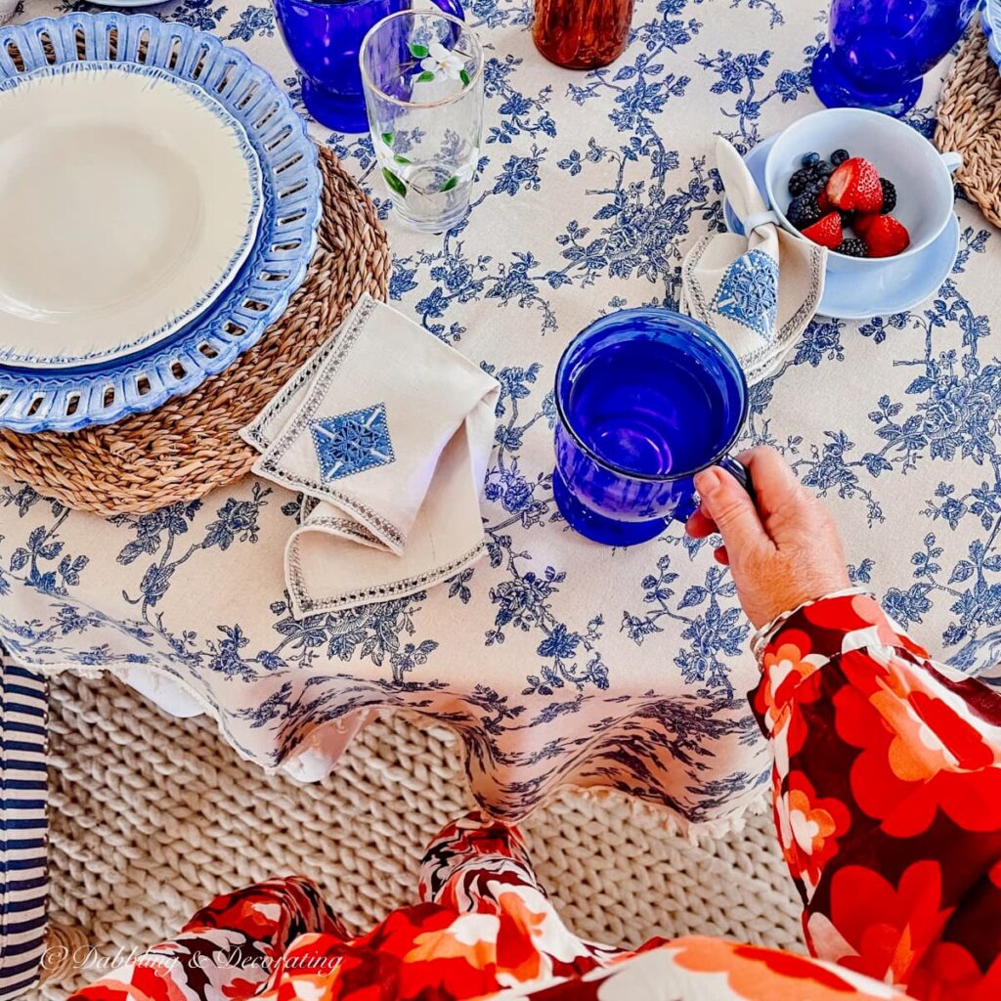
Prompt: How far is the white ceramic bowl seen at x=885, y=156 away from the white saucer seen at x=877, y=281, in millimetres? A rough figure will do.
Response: approximately 88 millimeters

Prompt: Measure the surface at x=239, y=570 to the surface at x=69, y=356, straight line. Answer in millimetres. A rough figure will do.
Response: approximately 158 millimeters

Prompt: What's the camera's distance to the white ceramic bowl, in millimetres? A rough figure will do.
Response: approximately 980 millimeters

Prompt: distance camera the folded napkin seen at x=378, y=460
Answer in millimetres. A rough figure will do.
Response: approximately 890 millimeters

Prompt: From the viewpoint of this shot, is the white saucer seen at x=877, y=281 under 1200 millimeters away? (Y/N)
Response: Y

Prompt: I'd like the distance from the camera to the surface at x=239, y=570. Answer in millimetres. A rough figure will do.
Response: approximately 894 millimeters

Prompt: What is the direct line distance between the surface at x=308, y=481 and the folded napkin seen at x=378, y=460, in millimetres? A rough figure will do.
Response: approximately 43 millimeters

